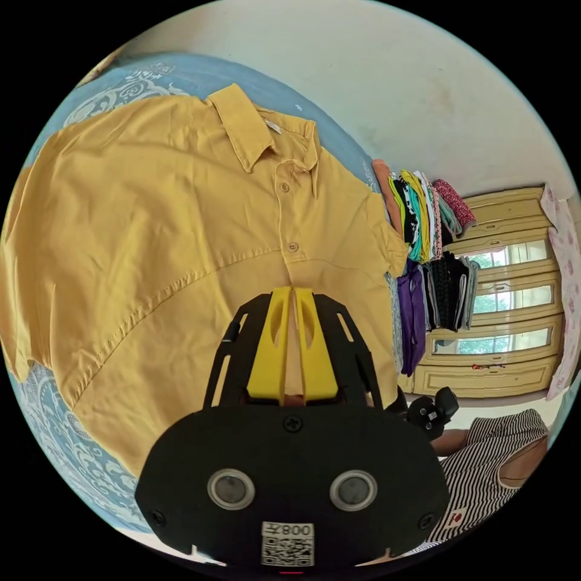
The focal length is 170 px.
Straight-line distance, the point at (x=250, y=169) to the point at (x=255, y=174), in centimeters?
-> 0.9 centimeters
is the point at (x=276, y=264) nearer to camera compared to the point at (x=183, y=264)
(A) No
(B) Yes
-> (A) No
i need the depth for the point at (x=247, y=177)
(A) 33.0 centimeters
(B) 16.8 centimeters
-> (B) 16.8 centimeters
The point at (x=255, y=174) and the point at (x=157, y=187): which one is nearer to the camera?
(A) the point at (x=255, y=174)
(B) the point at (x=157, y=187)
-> (B) the point at (x=157, y=187)
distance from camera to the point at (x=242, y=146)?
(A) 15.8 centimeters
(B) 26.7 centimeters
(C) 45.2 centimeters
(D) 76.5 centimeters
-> (A) 15.8 centimeters
